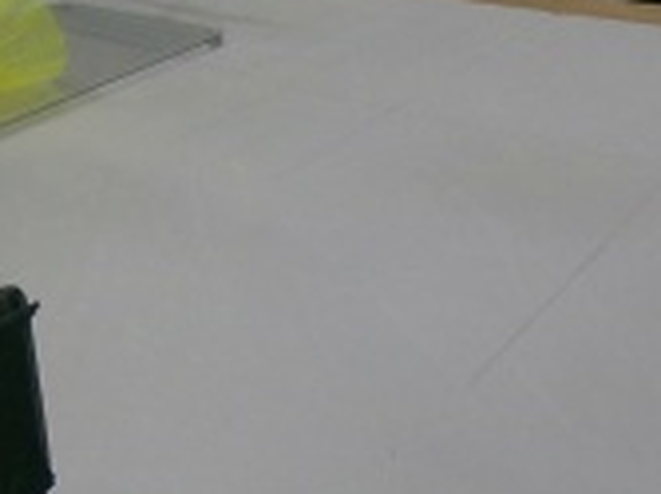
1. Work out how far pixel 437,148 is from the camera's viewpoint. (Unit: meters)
It's roughly 0.326 m from the lens.
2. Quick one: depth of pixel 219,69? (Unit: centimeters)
Approximately 42.5 cm.
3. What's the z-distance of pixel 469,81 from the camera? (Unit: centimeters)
Around 38.5 cm.
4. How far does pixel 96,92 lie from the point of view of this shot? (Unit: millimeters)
Close to 408 mm.
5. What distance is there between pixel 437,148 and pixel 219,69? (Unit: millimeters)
They're about 144 mm apart.
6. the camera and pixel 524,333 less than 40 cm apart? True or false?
true
